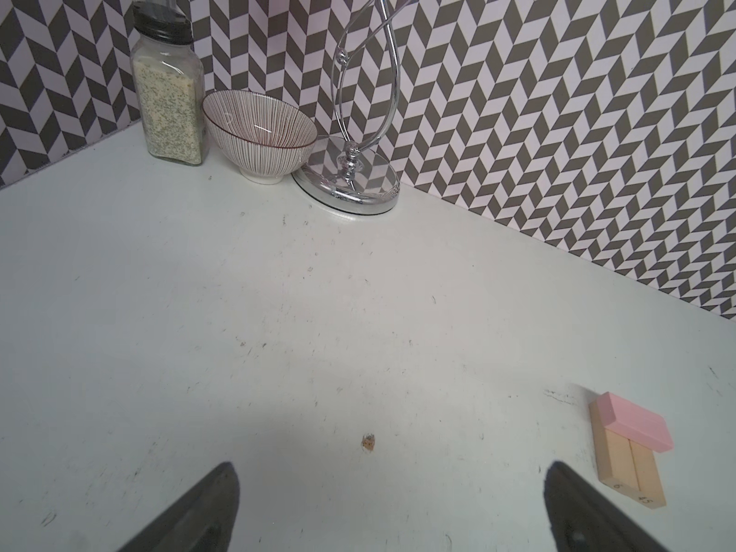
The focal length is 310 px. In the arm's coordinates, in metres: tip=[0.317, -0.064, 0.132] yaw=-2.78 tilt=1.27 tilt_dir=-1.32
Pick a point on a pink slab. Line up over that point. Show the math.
Pink slab: pixel (634, 422)
Where the gripper would land: (315, 547)
Offset right in the picture ≈ 0.272 m
Offset up in the picture ≈ 0.092 m
Picture right, in the arm's axes = (cos(yaw), sin(yaw)) = (cos(-2.78), sin(-2.78)) = (-0.935, -0.354)
Picture up, in the arm's axes = (-sin(yaw), cos(yaw)) = (0.354, -0.935)
Move = offset right * picture right + offset up * picture up = 0.272 * (-0.935, -0.354) + 0.092 * (0.354, -0.935) = (-0.222, -0.182) m
Goal = tip + move = (0.317, -0.064) + (-0.222, -0.182) = (0.095, -0.246) m
Distance to move = sqrt((-0.222)^2 + (-0.182)^2) = 0.287 m
Lined up before moving (within 0.02 m)? 0.287 >= 0.02, so no
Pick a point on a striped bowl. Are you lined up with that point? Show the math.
Striped bowl: pixel (263, 133)
Where the gripper would land: (315, 547)
Offset right in the picture ≈ -0.125 m
Offset up in the picture ≈ 0.377 m
Picture right, in the arm's axes = (cos(yaw), sin(yaw)) = (cos(-2.78), sin(-2.78)) = (-0.935, -0.354)
Picture up, in the arm's axes = (-sin(yaw), cos(yaw)) = (0.354, -0.935)
Move = offset right * picture right + offset up * picture up = -0.125 * (-0.935, -0.354) + 0.377 * (0.354, -0.935) = (0.250, -0.308) m
Goal = tip + move = (0.317, -0.064) + (0.250, -0.308) = (0.567, -0.372) m
Distance to move = sqrt(0.250^2 + (-0.308)^2) = 0.397 m
Lined up (within 0.02 m)? 0.397 >= 0.02, so no
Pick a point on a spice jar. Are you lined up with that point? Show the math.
Spice jar: pixel (168, 70)
Where the gripper would land: (315, 547)
Offset right in the picture ≈ -0.192 m
Offset up in the picture ≈ 0.304 m
Picture right, in the arm's axes = (cos(yaw), sin(yaw)) = (cos(-2.78), sin(-2.78)) = (-0.935, -0.354)
Picture up, in the arm's axes = (-sin(yaw), cos(yaw)) = (0.354, -0.935)
Move = offset right * picture right + offset up * picture up = -0.192 * (-0.935, -0.354) + 0.304 * (0.354, -0.935) = (0.287, -0.216) m
Goal = tip + move = (0.317, -0.064) + (0.287, -0.216) = (0.604, -0.280) m
Distance to move = sqrt(0.287^2 + (-0.216)^2) = 0.359 m
Lined up (within 0.02 m)? 0.359 >= 0.02, so no
